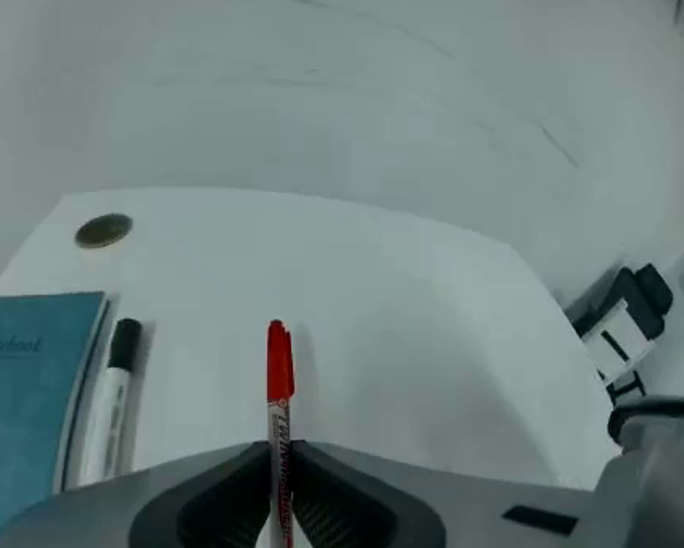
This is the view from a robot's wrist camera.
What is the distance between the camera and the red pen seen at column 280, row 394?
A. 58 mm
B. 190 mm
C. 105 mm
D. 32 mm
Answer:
C
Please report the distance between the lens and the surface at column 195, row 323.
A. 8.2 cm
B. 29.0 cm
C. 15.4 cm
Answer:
C
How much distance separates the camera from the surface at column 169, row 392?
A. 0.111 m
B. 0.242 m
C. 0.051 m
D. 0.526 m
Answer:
A
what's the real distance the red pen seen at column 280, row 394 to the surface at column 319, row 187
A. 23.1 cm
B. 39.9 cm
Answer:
B
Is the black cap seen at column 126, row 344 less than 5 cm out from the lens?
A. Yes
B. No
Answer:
B
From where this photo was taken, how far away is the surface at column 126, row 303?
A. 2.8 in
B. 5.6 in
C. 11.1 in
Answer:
B
